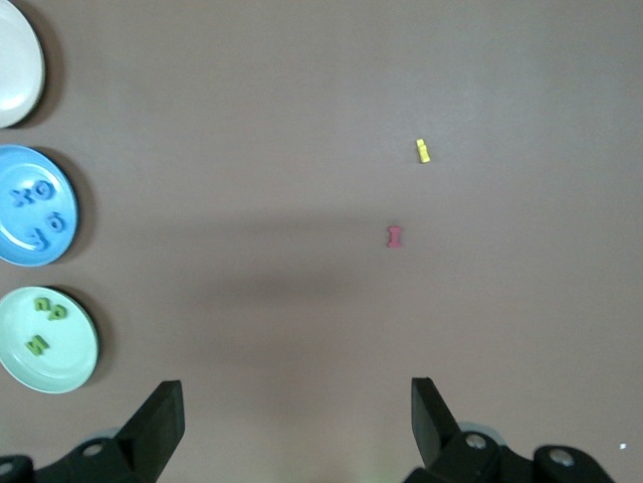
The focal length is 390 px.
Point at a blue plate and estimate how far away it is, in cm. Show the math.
Pixel: (38, 208)
Opposite edges: (39, 153), (39, 265)
Apparent span = 265 - 153 = 112 px
Real span: about 18.6 cm
Distance from the camera = focal length * real span / apparent span = 390 * 18.6 / 112 = 64.8 cm
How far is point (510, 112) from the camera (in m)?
0.535
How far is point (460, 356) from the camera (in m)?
0.611
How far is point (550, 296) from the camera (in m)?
0.575
